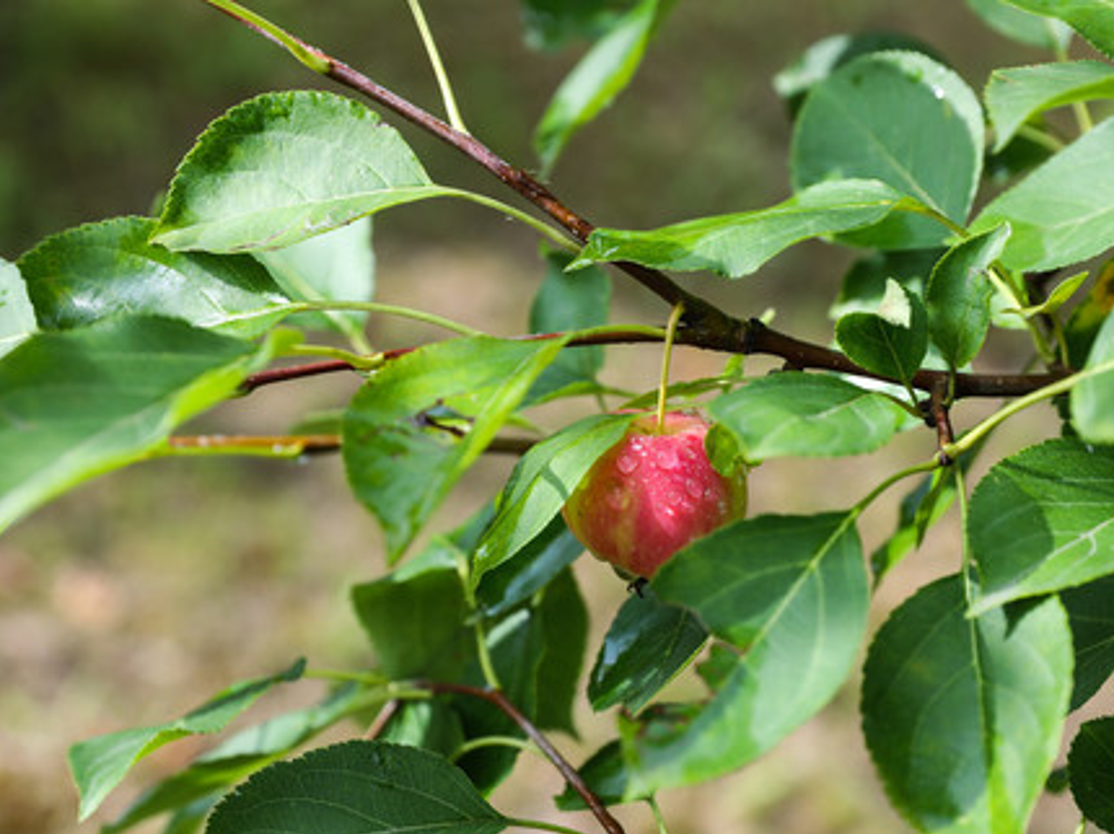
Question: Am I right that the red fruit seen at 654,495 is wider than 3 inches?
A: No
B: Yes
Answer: A: No

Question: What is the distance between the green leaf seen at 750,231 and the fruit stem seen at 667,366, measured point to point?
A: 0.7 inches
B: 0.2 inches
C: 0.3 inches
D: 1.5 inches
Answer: D: 1.5 inches

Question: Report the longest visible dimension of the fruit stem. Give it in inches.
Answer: 1.0 inches.

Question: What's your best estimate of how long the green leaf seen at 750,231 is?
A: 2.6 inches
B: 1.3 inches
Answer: A: 2.6 inches

